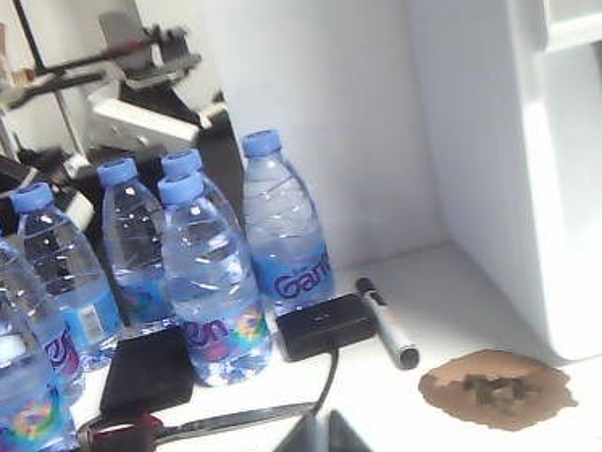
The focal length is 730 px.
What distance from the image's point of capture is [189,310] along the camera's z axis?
57.5 centimetres

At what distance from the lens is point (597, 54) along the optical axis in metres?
0.43

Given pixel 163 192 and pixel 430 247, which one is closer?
pixel 163 192

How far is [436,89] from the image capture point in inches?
24.28

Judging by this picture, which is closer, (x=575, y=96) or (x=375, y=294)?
(x=575, y=96)

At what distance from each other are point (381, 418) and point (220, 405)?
13.8 cm

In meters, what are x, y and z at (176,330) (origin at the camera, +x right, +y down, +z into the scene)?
(-0.114, 0.096, 0.671)

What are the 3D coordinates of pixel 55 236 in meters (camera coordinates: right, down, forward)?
(-0.215, 0.010, 0.651)

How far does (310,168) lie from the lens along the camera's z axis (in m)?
0.71

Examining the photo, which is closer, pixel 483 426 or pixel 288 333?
pixel 483 426

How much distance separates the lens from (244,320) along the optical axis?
0.58 metres

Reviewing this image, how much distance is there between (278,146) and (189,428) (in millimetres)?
248

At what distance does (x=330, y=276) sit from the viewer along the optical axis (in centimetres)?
67.5

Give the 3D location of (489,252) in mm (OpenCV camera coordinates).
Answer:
(155, 22, 596)

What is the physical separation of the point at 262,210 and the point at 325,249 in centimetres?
7.5

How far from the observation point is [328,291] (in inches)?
26.55

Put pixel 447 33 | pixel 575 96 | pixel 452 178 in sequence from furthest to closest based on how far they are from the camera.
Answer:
pixel 452 178
pixel 447 33
pixel 575 96

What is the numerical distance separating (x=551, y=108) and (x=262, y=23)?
0.31m

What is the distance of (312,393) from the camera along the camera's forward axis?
1.807 ft

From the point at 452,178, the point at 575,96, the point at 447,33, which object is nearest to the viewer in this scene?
the point at 575,96

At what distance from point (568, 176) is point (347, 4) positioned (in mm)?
279

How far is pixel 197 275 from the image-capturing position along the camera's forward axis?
0.56 meters

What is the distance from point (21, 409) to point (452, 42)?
0.41 metres
